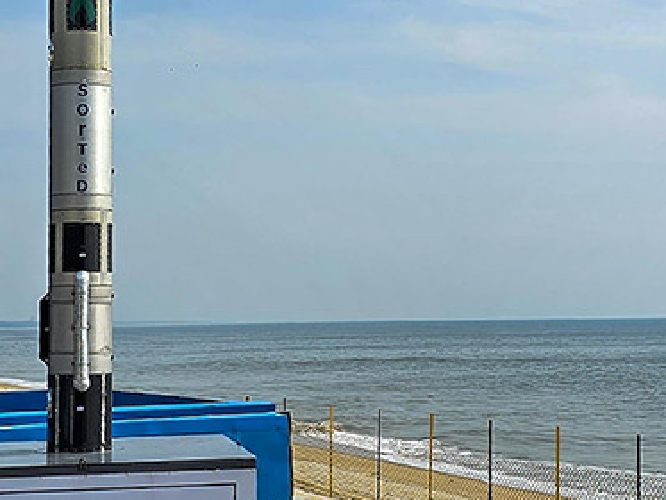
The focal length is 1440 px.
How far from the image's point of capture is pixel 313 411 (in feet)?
235

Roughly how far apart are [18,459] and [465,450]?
36117 millimetres

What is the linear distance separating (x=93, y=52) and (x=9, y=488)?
4.74m

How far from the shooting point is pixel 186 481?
13.3m

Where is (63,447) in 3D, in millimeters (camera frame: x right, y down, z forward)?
(-2779, 2031, 14736)

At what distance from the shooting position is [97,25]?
592 inches

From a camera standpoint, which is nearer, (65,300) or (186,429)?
(65,300)

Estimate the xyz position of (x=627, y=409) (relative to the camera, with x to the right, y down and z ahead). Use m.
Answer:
(14.41, 7.82, 71.88)

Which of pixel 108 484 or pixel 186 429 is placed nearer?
pixel 108 484

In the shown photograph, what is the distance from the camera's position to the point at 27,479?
42.4 feet

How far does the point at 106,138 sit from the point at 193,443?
10.9 feet

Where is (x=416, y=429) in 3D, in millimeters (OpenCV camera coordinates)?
(3386, 7295, 59166)

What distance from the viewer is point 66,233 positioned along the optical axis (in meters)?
14.8

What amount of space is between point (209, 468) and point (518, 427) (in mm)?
46521

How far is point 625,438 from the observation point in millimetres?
55776

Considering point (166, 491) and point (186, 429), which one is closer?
point (166, 491)

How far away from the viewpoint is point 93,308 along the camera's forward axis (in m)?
14.9

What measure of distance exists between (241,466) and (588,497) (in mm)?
23102

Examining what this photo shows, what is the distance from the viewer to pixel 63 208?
14.8 metres

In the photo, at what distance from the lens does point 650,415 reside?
225 feet

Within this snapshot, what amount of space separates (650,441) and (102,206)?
42520 millimetres
